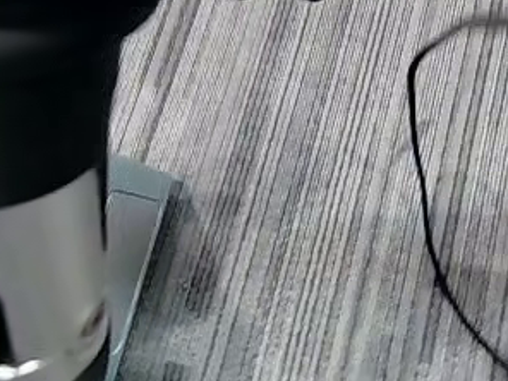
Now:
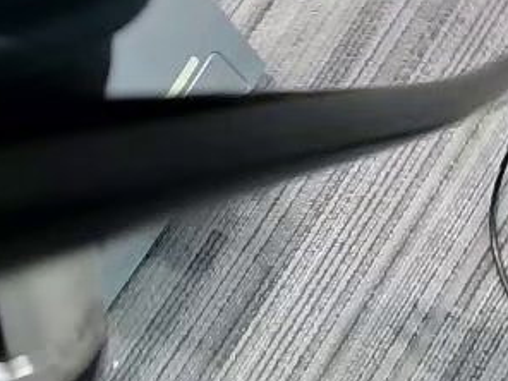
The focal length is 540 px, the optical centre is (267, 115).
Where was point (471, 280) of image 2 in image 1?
[427, 330]
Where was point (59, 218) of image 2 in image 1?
on the gripper
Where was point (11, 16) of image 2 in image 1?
on the gripper
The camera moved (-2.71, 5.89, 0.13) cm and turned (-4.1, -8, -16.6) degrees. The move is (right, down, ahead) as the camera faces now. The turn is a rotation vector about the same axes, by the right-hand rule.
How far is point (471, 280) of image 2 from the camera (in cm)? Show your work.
In image 1: (427, 330)
Lens distortion: small
Without the rotation = (427, 330) rotated by (4.1, 8, 16.6) degrees = (441, 343)
Parallax in y = 343 - 280 = 63 px
Pixels from centre = 343 - 115 = 228 px
Depth = (focal length · move down - pixels from centre · move ahead) / parallax = (540 · 5.89 - 228 · 0.13) / 63 = (3180.6 - 29.64) / 63 = 3150.96 / 63 = 50.0 cm
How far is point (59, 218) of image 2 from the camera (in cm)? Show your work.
In image 1: it moves with the camera, so can't triangulate
Estimated depth ≈ 5.6 cm
